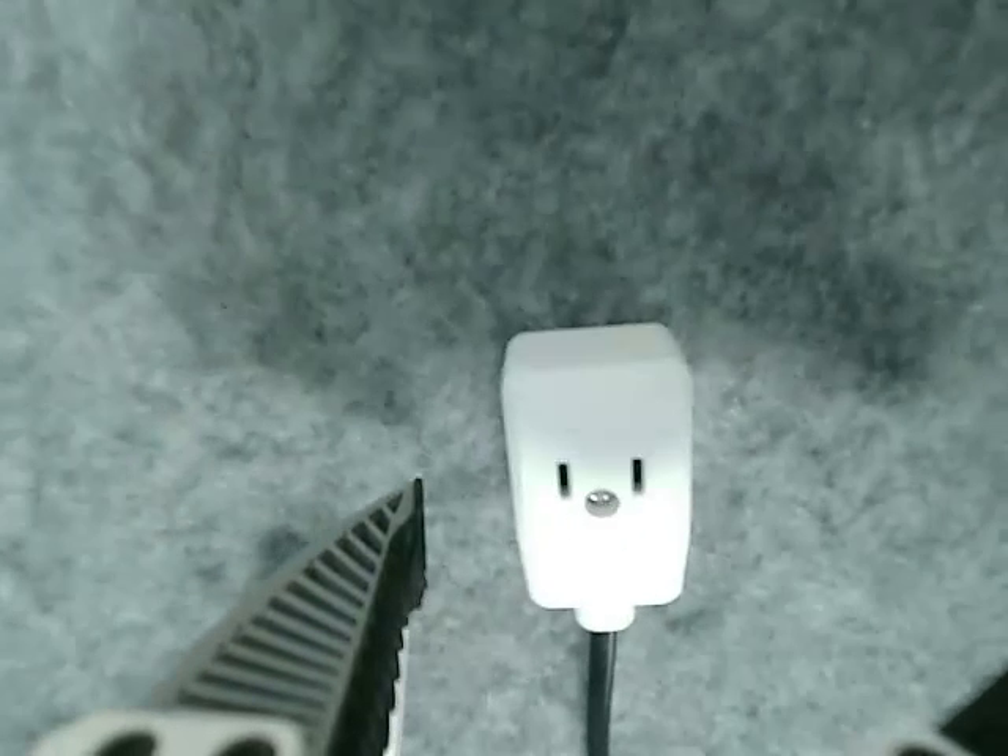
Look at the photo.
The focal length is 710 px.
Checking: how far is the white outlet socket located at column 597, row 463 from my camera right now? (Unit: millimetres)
119 mm.
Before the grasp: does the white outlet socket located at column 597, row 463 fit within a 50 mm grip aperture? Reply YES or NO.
YES.
